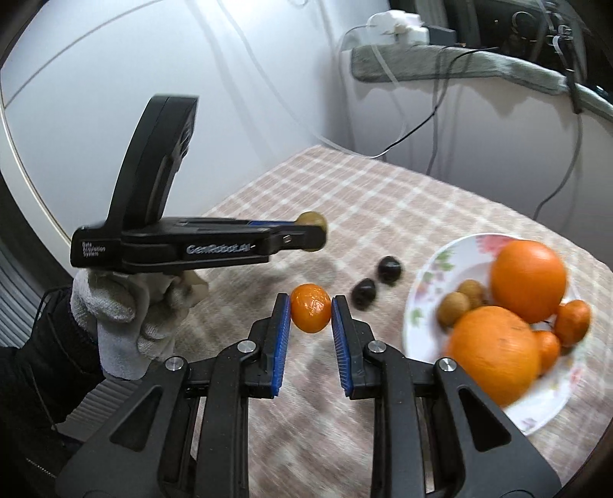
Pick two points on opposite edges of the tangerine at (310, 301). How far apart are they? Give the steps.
Physical size ≈ 2.8 cm
Edges: (310, 283), (310, 333)
Apparent size = 333 − 283 = 50 px
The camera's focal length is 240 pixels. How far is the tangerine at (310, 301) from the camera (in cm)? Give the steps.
Depth = focal length × physical size / apparent size = 240 × 2.8 / 50 = 13.4 cm
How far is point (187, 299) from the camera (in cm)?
14.9
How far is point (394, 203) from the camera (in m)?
0.282
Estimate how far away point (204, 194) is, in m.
0.372
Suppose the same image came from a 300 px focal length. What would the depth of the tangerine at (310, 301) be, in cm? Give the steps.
Depth = focal length × physical size / apparent size = 300 × 2.8 / 50 = 16.8 cm
